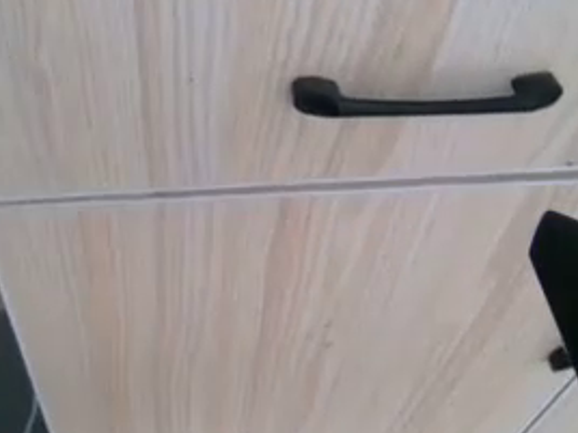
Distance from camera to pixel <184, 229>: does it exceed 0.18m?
Yes
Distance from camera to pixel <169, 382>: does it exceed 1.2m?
No
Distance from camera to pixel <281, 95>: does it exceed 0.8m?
No
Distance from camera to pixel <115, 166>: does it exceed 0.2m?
Yes
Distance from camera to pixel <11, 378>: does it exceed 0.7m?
Yes
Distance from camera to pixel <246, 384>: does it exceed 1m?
No
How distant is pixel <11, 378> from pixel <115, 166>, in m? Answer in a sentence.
The Euclidean distance from pixel <115, 166> to pixel <11, 378> measures 0.895m.
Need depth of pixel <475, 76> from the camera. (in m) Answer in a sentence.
The camera is separated from pixel <475, 76> by 0.374m.
